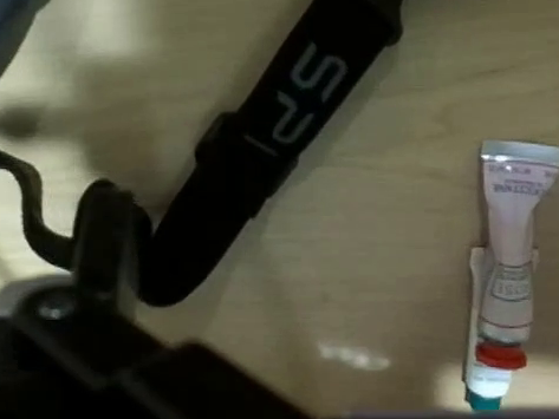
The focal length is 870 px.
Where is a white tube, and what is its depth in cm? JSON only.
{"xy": [519, 163], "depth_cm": 30.1}
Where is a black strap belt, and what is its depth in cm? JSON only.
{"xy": [261, 133], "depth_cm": 28.9}
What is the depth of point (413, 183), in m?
0.310
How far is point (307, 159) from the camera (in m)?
0.309
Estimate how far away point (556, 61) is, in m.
0.289
